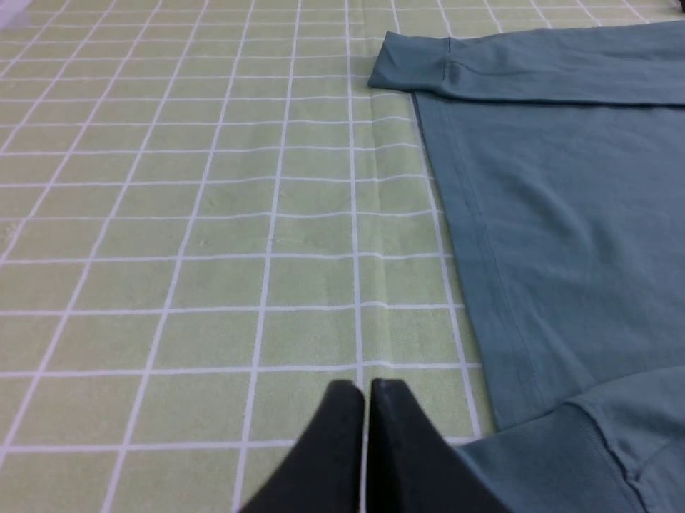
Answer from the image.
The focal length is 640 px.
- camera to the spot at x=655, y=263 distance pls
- 13.4 inches
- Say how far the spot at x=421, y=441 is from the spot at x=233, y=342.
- 8.7 inches
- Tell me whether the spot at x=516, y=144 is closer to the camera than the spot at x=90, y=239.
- No
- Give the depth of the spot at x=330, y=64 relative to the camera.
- 21.4 inches
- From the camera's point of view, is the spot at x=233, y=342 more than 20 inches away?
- No
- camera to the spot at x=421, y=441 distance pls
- 3.5 inches
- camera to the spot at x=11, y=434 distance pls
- 10.4 inches
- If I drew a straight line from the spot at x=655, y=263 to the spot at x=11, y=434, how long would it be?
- 12.5 inches
